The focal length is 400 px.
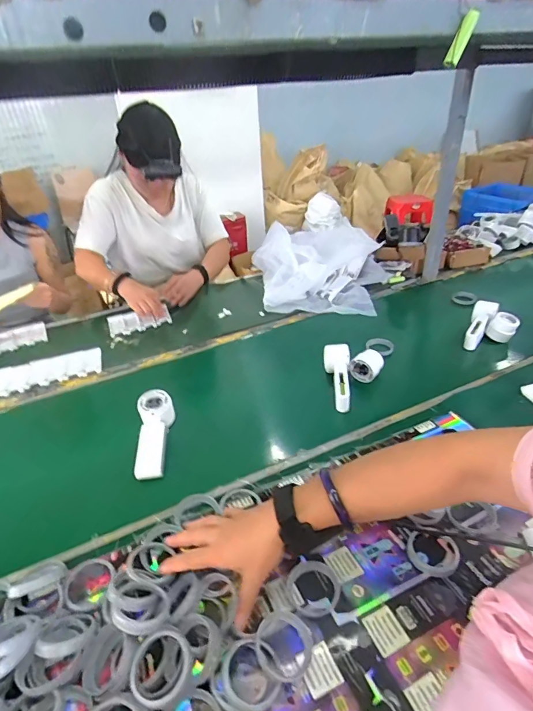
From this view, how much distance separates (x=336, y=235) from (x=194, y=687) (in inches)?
41.14

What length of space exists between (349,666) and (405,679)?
54 millimetres

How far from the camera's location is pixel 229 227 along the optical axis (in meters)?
2.747

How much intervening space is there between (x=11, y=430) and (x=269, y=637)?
2.756 feet

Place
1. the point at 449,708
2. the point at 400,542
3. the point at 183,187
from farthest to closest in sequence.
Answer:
the point at 183,187
the point at 400,542
the point at 449,708

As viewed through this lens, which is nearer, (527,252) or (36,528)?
(36,528)

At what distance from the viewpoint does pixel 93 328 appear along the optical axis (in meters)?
1.111

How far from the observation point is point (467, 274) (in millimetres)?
1188

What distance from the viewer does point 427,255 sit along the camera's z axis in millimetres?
1177

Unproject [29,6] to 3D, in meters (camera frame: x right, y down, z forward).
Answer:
(-0.168, -0.248, 0.283)

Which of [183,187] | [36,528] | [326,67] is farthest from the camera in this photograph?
[183,187]

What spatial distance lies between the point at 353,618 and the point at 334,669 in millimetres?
53

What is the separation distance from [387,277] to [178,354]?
64.2 cm

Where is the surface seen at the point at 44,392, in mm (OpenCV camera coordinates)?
(-472, 79, 846)

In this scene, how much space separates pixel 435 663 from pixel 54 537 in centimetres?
93.0

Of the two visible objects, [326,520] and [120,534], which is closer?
[326,520]

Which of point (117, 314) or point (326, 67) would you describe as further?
point (117, 314)

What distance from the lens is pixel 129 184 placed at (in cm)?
123.8

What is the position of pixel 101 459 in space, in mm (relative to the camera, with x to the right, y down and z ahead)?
(-444, 278, 1072)

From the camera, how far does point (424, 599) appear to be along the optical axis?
45.1 cm

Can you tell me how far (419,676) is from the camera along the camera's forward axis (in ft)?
1.285

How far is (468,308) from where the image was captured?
103.9 cm

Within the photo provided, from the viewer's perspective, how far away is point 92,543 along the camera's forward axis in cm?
53.3
